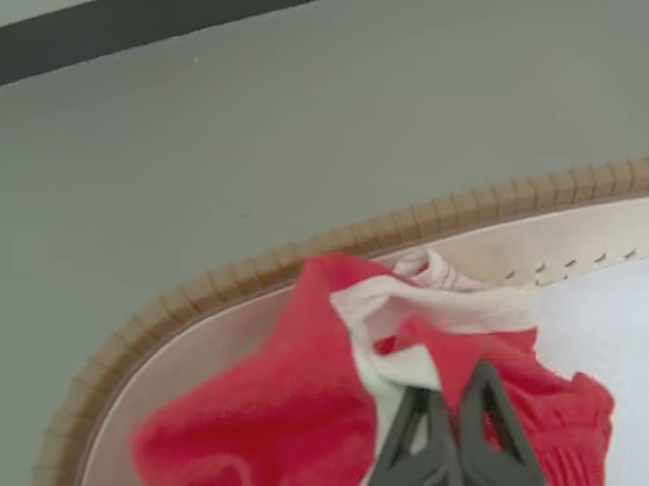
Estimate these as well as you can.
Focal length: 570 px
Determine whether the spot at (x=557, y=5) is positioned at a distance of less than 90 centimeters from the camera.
yep
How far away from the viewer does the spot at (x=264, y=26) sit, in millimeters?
~424 millimeters
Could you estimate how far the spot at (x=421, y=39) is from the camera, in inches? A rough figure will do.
~16 inches
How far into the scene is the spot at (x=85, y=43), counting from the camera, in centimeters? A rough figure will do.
~42 centimeters
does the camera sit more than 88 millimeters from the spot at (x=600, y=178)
yep
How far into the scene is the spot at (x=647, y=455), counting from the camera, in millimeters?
~212 millimeters
